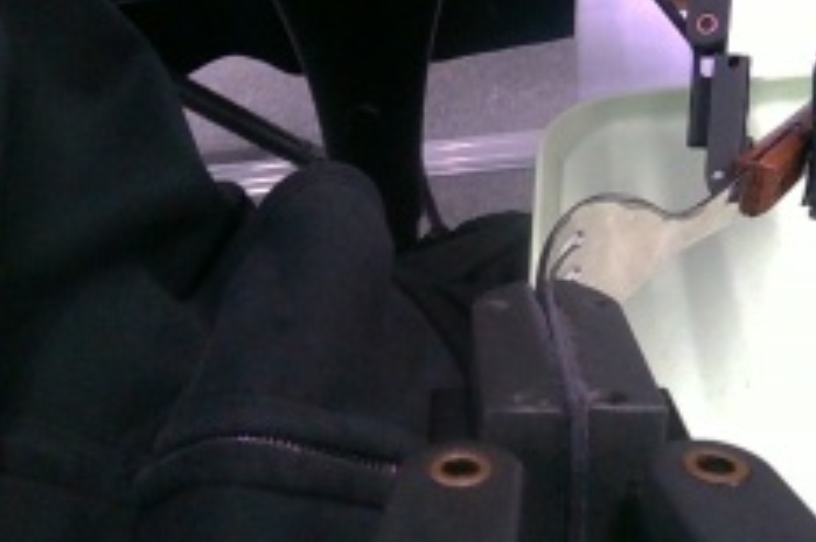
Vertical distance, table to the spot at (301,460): 1.5 inches
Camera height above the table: 8.3 inches
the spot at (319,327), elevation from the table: 1.4 inches
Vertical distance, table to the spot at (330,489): 1.3 inches
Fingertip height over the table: 4.8 inches
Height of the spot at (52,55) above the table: 4.0 inches
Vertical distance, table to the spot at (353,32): 0.0 inches
